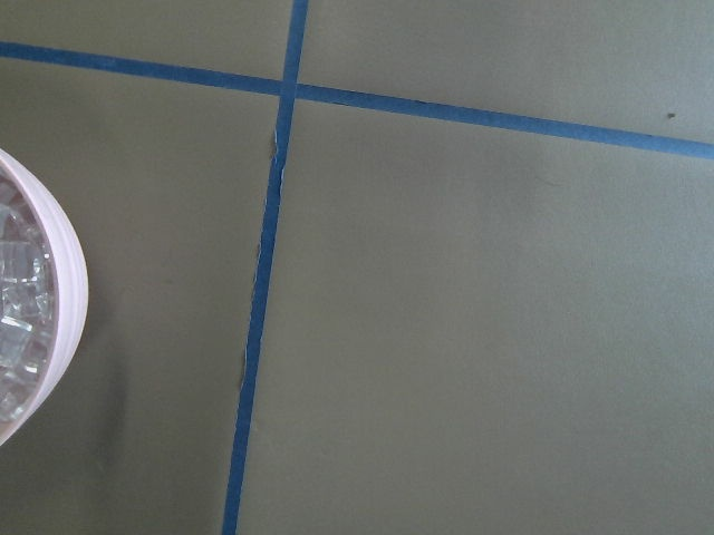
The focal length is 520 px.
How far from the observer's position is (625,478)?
36.0 cm

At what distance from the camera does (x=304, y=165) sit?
0.347m

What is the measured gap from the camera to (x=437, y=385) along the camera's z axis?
354 millimetres

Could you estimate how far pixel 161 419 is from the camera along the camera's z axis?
1.149 ft

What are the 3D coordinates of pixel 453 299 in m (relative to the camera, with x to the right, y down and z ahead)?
(0.065, 0.023, 0.353)

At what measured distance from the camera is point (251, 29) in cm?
34.3

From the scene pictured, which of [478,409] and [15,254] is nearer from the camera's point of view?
[15,254]

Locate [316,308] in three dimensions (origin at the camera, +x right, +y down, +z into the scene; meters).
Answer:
(-0.029, 0.029, 0.350)

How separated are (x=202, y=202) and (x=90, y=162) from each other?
0.078 m

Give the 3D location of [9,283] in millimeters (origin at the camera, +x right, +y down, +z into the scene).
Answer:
(-198, 10, 292)

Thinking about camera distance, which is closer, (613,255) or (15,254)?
(15,254)

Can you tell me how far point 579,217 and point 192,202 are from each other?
26.2cm

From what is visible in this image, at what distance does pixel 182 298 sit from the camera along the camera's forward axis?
34.8cm

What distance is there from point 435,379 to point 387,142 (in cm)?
16.5

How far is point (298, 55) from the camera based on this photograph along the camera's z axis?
0.344 metres

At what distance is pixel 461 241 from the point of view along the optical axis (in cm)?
35.1

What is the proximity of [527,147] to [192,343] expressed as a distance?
0.263 meters

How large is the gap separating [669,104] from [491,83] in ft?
0.406

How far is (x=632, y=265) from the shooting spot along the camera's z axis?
0.355 meters

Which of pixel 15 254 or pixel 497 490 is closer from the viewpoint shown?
pixel 15 254
